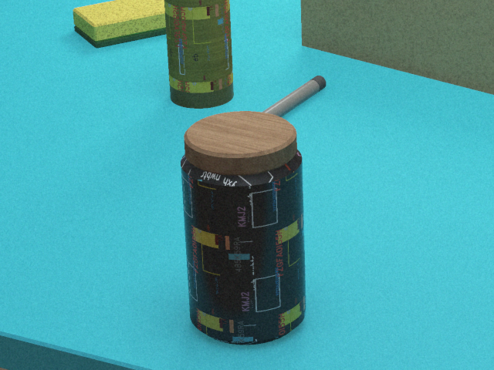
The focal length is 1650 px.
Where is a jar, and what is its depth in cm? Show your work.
Pixel: (244, 227)
Opposite edges: (240, 111), (247, 343)
Apparent size = sqrt((247 - 240)**2 + (343 - 111)**2) = 232 px
True size ~ 15.3 cm
Depth = focal length * true size / apparent size = 1650 * 15.3 / 232 = 108.8 cm
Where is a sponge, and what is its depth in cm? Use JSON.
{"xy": [120, 21], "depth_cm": 160.3}
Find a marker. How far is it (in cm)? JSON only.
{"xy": [297, 96], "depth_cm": 144.3}
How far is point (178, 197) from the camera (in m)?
1.294
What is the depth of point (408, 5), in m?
1.486
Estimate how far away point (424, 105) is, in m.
1.442
